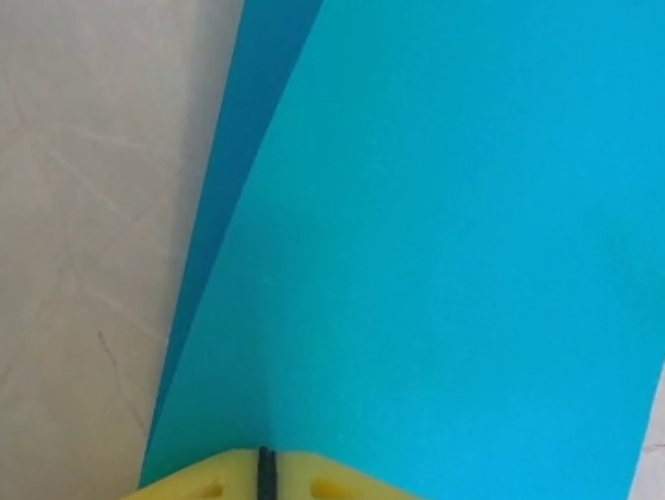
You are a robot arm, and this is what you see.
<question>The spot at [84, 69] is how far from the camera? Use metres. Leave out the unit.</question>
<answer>0.070</answer>
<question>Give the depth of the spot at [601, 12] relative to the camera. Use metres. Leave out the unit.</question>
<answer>0.109</answer>
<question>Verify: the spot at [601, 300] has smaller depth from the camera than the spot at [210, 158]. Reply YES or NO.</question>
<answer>NO.</answer>
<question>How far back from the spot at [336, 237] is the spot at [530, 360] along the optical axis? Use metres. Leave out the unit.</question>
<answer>0.028</answer>
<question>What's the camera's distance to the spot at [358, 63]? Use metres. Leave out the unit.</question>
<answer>0.088</answer>
